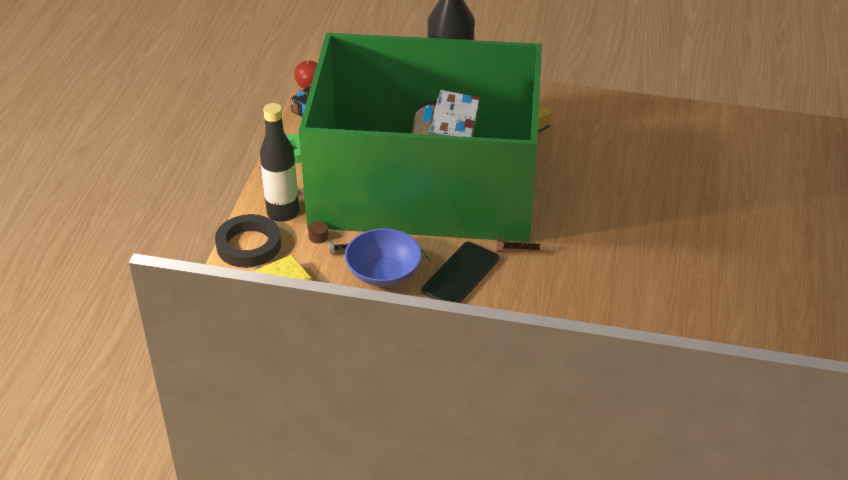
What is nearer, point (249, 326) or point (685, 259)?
point (249, 326)

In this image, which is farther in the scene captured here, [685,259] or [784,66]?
[784,66]

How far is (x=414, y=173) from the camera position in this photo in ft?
6.97

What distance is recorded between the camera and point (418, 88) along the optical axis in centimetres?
236.1

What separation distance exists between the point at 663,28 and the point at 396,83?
5.735 feet

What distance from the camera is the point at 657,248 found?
2.19 metres

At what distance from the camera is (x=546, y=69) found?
12.163 ft

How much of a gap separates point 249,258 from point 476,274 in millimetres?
392

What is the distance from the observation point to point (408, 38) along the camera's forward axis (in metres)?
2.29

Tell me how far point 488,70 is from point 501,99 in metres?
0.07

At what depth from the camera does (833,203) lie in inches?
89.85

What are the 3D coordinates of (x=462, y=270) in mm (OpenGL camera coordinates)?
(66, -53, -2141)

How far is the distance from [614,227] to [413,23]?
71.80 inches

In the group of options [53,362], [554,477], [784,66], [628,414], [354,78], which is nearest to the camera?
[628,414]

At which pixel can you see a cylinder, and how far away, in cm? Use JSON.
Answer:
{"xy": [318, 232], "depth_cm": 219.3}

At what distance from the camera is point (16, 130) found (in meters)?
3.49

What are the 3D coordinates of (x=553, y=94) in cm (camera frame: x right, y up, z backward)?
(26.4, 29.7, -253.5)

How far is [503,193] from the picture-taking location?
2.14 metres

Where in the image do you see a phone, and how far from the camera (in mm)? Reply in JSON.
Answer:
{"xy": [460, 273], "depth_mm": 2136}
